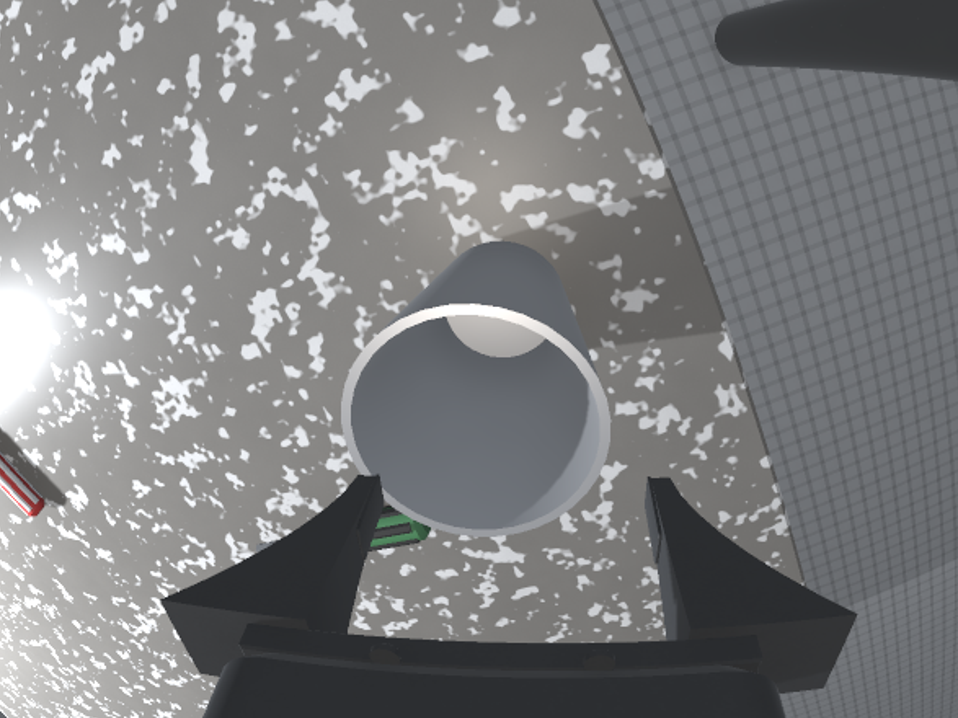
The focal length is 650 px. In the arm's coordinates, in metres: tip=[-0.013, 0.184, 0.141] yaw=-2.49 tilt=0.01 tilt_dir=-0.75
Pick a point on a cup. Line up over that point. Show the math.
Cup: pixel (480, 398)
Going straight down, the gripper lands at: (531, 295)
Offset right in the image ≈ -0.020 m
Offset up in the image ≈ -0.031 m
Image right, in the arm's axes = (cos(yaw), sin(yaw)) = (cos(-2.49), sin(-2.49)) = (-0.795, -0.606)
Image up, in the arm's axes = (-sin(yaw), cos(yaw)) = (0.606, -0.795)
Move = offset right × image right + offset up × image up = -0.020 × (-0.795, -0.606) + (-0.031) × (0.606, -0.795) = (-0.003, 0.037) m
New position = tip + move = (-0.013, 0.184) + (-0.003, 0.037) = (-0.016, 0.221) m
Length of the move = √((-0.003)² + 0.037²) = 0.037 m
Lined up before moving (within 0.02 m)? 0.037 ≥ 0.02, so no
